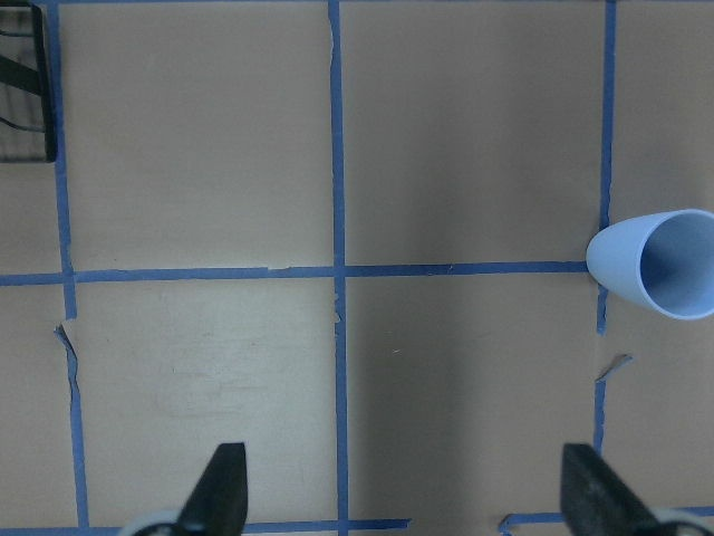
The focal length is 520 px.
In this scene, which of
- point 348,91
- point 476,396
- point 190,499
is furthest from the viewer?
point 476,396

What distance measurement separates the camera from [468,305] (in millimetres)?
470

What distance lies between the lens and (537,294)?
1.547 ft

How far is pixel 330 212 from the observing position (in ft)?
1.50

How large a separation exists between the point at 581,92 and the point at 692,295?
195mm

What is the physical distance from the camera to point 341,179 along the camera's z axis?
1.497ft

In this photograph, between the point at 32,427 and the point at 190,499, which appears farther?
the point at 32,427

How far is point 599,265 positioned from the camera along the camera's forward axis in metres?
0.44

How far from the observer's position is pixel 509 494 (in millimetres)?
488

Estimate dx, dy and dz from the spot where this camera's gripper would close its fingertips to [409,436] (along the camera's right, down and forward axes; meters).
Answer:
(0.033, 0.099, 0.319)

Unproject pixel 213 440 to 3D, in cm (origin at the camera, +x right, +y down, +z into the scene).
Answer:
(-13.6, 15.9, 47.4)

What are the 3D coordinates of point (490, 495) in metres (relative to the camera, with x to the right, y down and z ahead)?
(0.121, 0.216, 0.488)

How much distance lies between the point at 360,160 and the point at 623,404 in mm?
334

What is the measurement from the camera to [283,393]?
47.2 centimetres

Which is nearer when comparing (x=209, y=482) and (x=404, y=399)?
(x=209, y=482)

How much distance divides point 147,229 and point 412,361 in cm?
26.4

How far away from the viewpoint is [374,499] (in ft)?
1.59

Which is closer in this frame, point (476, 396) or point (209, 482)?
point (209, 482)

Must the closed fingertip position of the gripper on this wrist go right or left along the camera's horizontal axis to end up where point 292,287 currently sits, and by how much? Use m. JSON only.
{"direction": "left", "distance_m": 0.074}

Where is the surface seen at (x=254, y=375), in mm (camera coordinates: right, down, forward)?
(-97, 99, 470)

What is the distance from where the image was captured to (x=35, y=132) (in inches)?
17.27

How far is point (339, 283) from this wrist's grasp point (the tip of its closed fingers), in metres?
0.31

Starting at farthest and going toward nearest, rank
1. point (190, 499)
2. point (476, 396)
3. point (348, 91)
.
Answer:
1. point (476, 396)
2. point (348, 91)
3. point (190, 499)

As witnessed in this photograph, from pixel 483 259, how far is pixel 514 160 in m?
0.09

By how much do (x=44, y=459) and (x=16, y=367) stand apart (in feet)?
0.29

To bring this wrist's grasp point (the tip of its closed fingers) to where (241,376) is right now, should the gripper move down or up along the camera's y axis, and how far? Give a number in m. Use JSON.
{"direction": "down", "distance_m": 0.041}

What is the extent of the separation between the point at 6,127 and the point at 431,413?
0.45 meters
